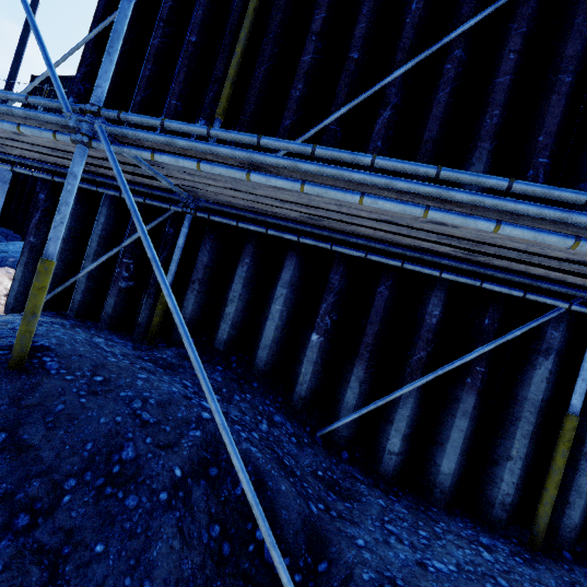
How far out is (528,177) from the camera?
10.9 ft

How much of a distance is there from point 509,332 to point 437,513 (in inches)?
67.5

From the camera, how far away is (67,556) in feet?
5.30

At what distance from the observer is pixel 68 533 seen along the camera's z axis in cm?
169

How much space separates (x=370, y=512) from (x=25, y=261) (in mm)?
4971

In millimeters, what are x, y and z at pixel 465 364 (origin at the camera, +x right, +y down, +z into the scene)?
(1601, 669, 3300)

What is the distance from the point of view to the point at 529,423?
310 cm

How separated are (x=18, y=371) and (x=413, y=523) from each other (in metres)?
3.17

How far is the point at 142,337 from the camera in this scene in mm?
4017

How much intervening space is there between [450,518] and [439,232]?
2.46 metres

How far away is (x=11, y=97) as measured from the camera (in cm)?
264

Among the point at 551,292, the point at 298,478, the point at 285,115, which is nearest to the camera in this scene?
the point at 298,478

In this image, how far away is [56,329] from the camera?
11.2ft

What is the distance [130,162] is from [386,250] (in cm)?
262

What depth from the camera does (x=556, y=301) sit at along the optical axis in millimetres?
3041

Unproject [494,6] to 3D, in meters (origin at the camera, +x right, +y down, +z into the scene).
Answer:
(1.92, -2.74, 3.49)

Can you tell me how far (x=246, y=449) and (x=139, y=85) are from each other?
176 inches

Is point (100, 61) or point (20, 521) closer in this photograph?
point (20, 521)

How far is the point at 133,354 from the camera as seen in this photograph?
134 inches

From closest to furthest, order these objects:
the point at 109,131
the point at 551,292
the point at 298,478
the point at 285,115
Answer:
1. the point at 109,131
2. the point at 298,478
3. the point at 551,292
4. the point at 285,115

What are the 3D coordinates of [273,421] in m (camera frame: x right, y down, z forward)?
(-0.19, 1.20, 3.22)

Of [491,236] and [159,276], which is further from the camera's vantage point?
[491,236]
